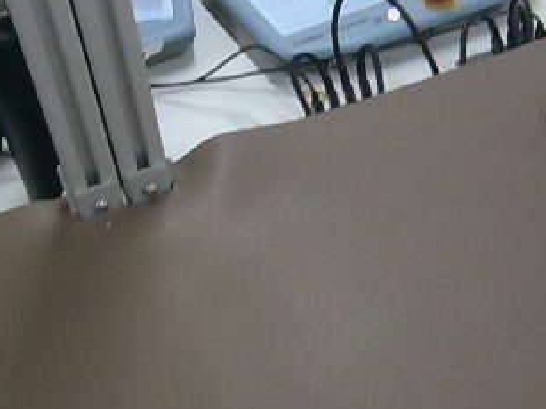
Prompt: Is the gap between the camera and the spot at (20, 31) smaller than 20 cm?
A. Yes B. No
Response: B. No

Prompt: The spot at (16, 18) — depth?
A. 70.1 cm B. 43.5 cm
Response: B. 43.5 cm

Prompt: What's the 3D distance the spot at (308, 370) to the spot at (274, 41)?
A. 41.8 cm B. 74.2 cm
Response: A. 41.8 cm

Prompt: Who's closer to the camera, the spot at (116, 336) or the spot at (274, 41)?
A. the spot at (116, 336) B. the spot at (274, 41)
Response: A. the spot at (116, 336)

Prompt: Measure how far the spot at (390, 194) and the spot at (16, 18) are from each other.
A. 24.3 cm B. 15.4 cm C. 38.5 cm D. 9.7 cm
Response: A. 24.3 cm

